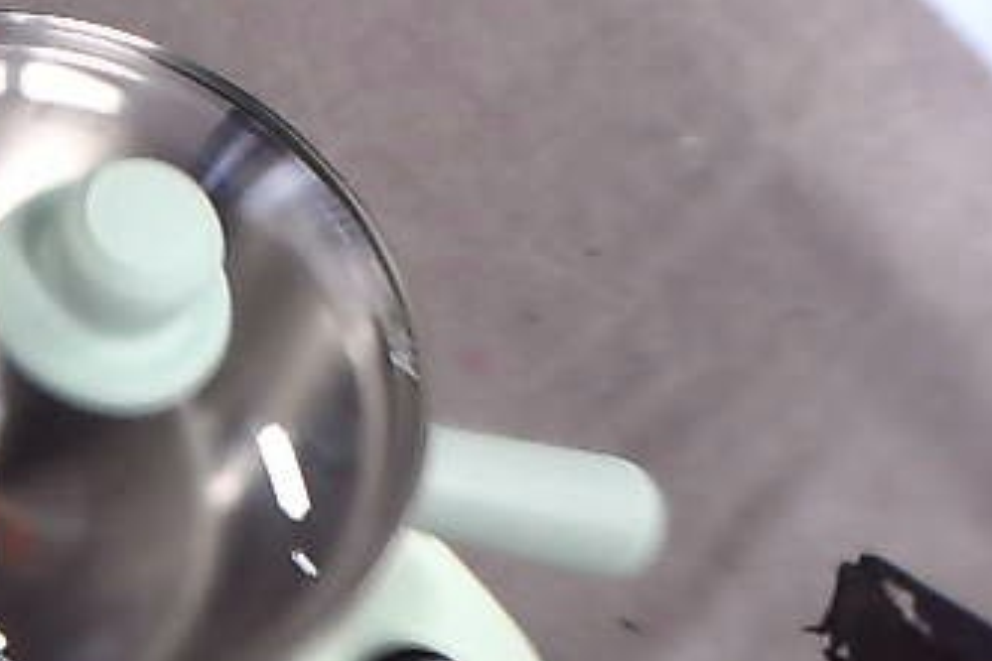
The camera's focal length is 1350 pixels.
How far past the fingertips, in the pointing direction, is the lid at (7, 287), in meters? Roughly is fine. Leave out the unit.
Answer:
0.13
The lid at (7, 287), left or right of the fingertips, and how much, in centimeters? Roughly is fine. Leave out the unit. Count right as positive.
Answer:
-8
